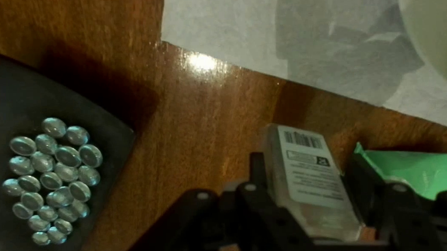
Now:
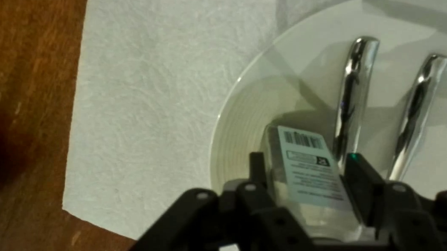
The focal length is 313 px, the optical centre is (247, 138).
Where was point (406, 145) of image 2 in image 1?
out of view
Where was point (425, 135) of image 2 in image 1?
out of view
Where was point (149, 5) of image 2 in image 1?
out of view
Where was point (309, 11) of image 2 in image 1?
out of view
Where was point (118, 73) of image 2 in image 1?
out of view
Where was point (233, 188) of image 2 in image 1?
on the gripper
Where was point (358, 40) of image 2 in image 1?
out of view
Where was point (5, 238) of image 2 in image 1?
[158, 189]
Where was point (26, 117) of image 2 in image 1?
[142, 46]
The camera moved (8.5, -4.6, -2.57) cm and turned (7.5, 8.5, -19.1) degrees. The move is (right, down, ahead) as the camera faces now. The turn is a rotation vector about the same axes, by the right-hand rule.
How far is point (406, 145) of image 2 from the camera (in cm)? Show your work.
Match in image 1: out of view, so can't triangulate
Depth ≈ 20.8 cm
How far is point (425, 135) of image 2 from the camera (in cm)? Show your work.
Match in image 1: out of view, so can't triangulate
Depth ≈ 20.5 cm
